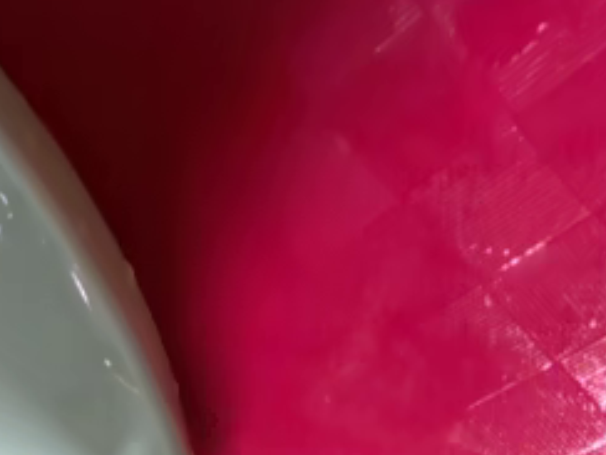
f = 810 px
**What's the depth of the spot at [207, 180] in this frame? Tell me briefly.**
Roughly 8.6 centimetres from the viewpoint.

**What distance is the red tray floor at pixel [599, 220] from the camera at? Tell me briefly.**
8.4 centimetres.

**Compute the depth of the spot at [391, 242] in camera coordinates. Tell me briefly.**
8.7 centimetres from the camera.

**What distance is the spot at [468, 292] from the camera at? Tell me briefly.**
Approximately 8.9 centimetres.

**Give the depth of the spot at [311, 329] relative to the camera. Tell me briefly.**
Looks like 9.3 centimetres.

